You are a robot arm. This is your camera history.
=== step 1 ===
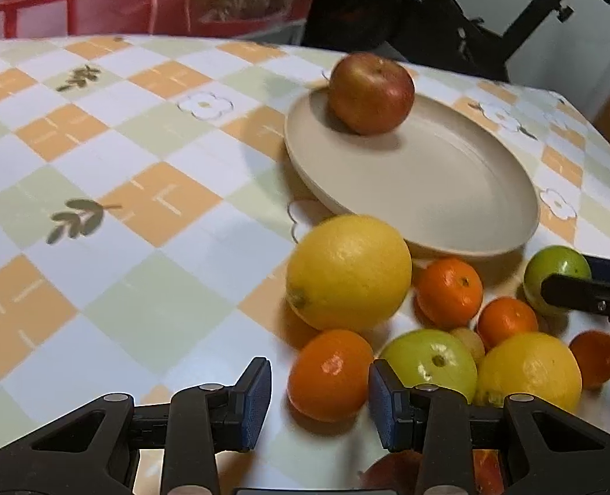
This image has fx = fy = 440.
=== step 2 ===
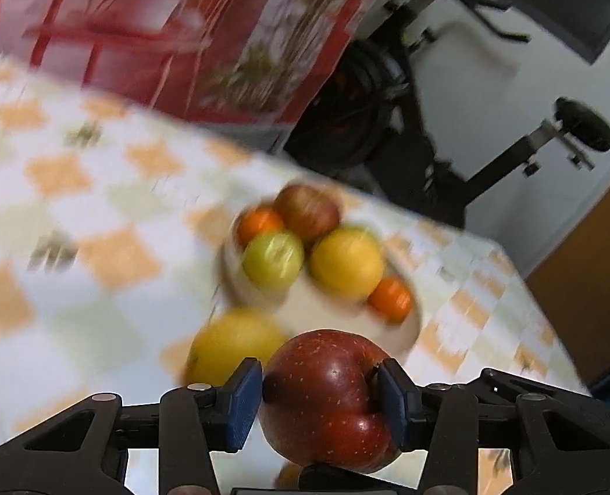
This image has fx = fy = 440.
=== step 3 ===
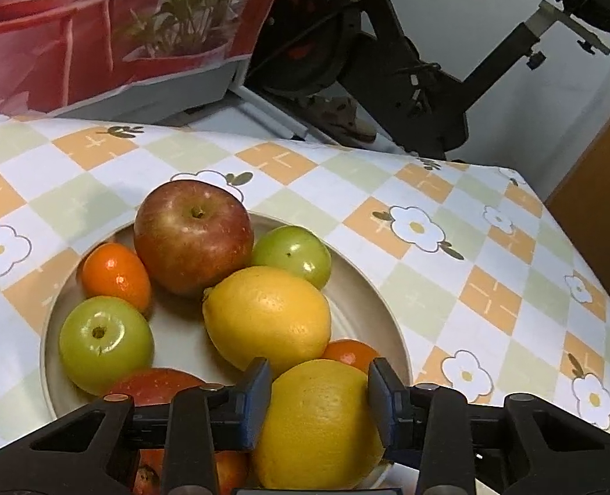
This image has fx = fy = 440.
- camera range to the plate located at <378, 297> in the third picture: 27 centimetres
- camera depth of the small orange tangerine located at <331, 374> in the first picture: 17 centimetres
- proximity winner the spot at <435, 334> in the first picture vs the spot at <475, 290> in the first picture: the spot at <435, 334> in the first picture
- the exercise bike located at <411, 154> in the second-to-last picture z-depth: 135 centimetres
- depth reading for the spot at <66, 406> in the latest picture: 17 centimetres
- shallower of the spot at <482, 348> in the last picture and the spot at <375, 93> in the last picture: the spot at <482, 348> in the last picture
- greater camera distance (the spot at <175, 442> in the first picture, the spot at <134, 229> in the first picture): the spot at <134, 229> in the first picture
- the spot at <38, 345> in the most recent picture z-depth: 20 centimetres
